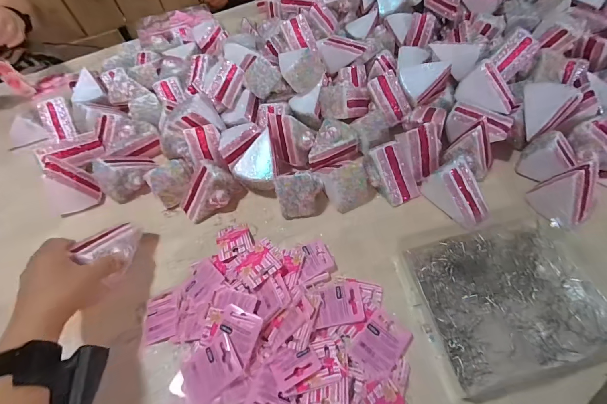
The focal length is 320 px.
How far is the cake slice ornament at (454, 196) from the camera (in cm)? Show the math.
Edges: (440, 166), (472, 226)
True size: about 9.6 cm
Apparent size = sqrt((472 - 440)^2 + (226 - 166)^2) = 68 px
Depth = focal length * true size / apparent size = 320 * 9.6 / 68 = 45.2 cm
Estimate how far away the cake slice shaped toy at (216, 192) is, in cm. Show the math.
Edges: (229, 171), (186, 215)
True size: about 9.5 cm
Apparent size = sqrt((229 - 186)^2 + (215 - 171)^2) = 62 px
Depth = focal length * true size / apparent size = 320 * 9.5 / 62 = 49.0 cm
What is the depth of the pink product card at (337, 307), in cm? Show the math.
Edges: (317, 316), (365, 316)
True size: about 5.7 cm
Apparent size = 365 - 317 = 48 px
Depth = focal length * true size / apparent size = 320 * 5.7 / 48 = 38.0 cm
